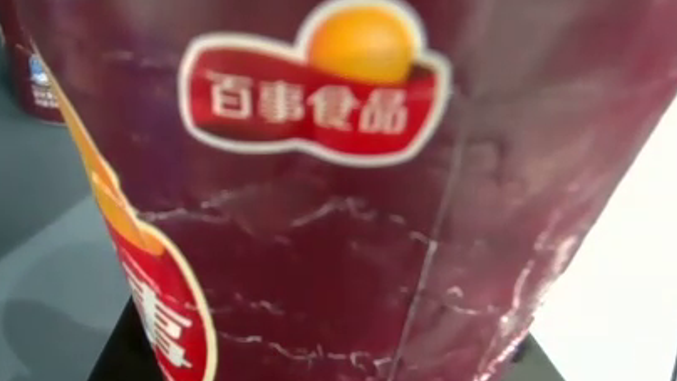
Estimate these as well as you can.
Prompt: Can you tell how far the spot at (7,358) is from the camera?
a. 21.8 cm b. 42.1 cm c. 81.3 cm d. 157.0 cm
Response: a

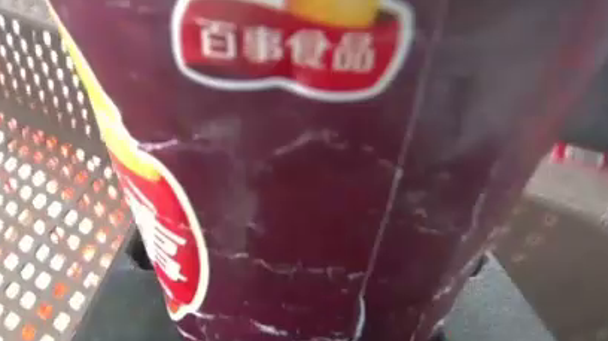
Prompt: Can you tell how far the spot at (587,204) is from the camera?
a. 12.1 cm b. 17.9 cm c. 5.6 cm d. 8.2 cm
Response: b

